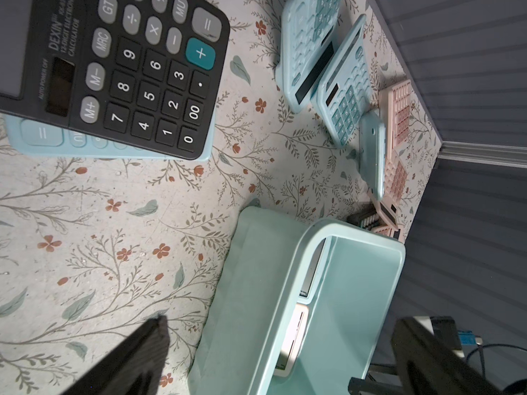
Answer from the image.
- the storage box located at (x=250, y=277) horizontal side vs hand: Left
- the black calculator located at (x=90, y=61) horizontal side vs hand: Left
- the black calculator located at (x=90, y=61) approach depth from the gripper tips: 12 cm
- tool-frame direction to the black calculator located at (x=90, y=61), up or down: Up
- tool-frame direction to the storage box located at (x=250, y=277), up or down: Down
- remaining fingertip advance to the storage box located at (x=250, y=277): 13 cm
